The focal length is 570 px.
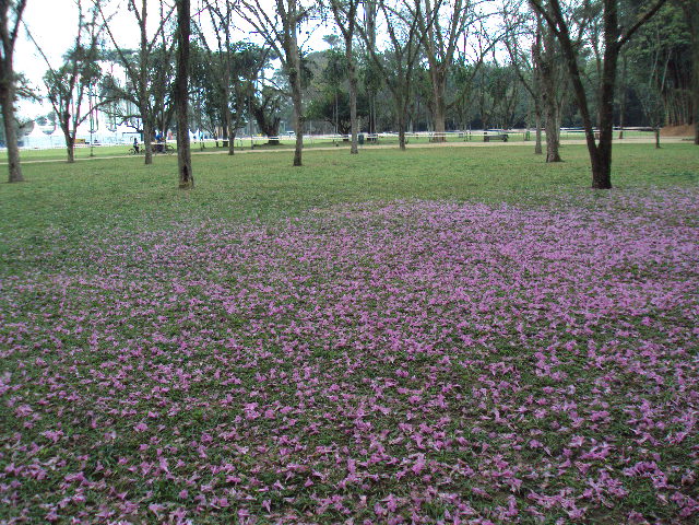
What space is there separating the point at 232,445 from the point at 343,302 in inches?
91.9

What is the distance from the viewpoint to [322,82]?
2175 inches

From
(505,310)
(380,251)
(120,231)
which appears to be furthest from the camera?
(120,231)

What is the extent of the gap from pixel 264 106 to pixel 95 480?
2021 inches

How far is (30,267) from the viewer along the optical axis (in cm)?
666

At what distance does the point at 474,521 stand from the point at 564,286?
3.47m

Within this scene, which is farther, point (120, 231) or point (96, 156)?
point (96, 156)

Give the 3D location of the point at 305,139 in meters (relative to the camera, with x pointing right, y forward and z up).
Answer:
(-4.27, 55.28, 11.86)

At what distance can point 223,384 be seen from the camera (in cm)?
354

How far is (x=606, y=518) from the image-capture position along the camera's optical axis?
89.7 inches

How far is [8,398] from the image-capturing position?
3410 millimetres

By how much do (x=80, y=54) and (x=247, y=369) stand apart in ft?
100

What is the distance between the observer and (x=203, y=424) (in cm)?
307

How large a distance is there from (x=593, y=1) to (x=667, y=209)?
40.5ft

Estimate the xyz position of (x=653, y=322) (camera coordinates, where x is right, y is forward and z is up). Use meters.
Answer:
(2.31, 4.35, -0.45)

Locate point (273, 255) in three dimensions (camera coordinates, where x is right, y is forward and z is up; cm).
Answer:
(-92, 694, 9)

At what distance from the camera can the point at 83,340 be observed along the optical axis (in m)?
4.34

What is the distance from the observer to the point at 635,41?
33.8 metres

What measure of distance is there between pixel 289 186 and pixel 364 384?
36.2 ft

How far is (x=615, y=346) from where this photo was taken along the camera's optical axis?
3.92 metres

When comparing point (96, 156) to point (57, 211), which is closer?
point (57, 211)

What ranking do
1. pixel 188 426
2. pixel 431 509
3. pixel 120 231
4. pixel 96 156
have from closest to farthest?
pixel 431 509
pixel 188 426
pixel 120 231
pixel 96 156

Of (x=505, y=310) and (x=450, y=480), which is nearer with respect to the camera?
(x=450, y=480)
